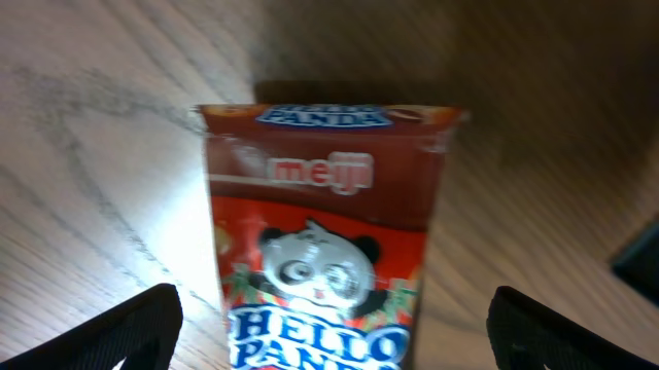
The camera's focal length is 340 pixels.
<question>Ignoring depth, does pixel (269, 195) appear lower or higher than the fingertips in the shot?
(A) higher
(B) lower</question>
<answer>A</answer>
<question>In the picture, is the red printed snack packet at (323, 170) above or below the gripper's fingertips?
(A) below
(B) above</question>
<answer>B</answer>
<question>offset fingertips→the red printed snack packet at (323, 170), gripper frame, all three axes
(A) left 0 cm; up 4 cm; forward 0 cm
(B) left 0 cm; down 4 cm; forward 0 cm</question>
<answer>A</answer>
